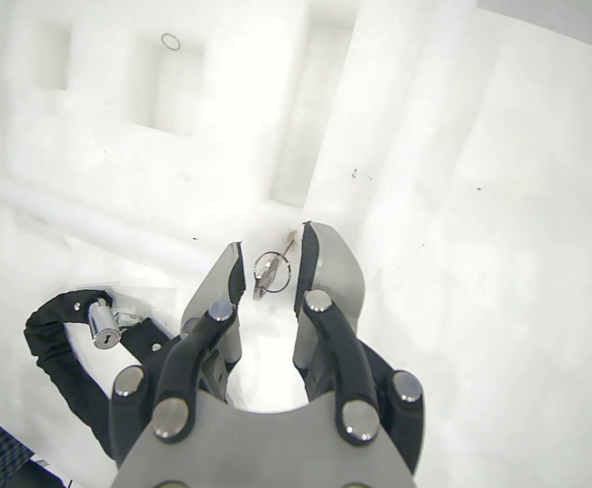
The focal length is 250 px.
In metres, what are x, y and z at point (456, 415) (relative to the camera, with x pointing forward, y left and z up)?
(0.184, -0.118, -0.126)

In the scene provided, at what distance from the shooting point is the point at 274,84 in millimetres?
134

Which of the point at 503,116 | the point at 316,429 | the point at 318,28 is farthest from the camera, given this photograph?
the point at 503,116

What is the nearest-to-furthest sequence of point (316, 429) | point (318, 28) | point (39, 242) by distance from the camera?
point (316, 429) → point (318, 28) → point (39, 242)

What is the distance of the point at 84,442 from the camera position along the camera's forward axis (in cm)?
26.7

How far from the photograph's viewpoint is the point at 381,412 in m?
0.068

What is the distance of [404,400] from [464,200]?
13.5 centimetres

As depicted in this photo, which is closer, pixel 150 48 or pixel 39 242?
pixel 150 48

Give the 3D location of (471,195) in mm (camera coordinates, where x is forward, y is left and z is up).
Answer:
(156, -106, 29)

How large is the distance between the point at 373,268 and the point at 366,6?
0.143 meters

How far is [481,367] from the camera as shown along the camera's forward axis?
0.174m

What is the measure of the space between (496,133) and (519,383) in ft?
0.545

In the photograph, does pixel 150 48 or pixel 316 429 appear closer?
pixel 316 429

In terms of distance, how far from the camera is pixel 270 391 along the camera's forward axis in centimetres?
20.7

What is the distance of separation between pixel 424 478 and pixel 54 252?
15.18 inches

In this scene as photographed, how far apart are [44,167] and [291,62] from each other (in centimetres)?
19.3

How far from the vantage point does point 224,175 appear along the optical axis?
14.8 centimetres

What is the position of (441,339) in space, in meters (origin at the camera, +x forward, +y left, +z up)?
(0.176, -0.099, -0.066)

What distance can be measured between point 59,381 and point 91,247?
145 millimetres

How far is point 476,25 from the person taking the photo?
0.139 metres

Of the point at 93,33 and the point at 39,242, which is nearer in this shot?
the point at 93,33

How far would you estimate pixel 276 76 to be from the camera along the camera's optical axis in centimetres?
13.3

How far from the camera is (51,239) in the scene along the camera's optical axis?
0.213m
